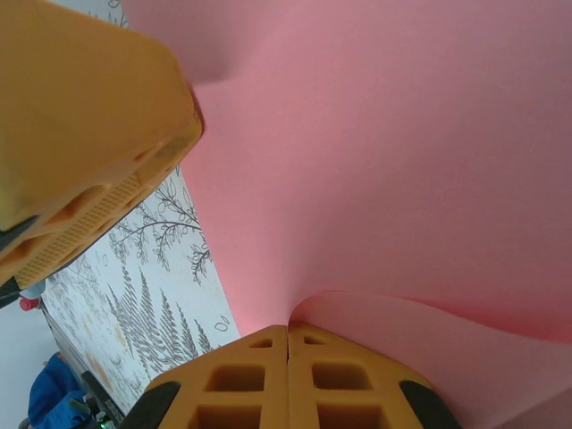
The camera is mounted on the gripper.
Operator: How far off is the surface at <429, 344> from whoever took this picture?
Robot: 6.5cm from the camera.
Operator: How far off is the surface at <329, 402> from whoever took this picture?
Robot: 5.9cm from the camera.
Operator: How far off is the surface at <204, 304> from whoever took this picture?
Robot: 12.7cm from the camera.
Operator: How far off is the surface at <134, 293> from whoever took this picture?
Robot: 18.1cm from the camera.
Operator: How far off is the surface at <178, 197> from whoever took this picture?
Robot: 11.2cm from the camera.
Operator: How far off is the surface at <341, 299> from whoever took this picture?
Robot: 7.5cm from the camera.
